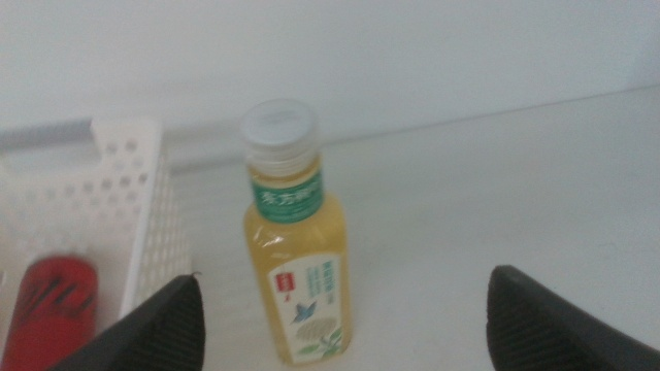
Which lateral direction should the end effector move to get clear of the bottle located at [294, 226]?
right
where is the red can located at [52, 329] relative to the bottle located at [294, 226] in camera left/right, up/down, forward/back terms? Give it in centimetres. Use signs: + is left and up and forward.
16.7, -7.4, 5.1
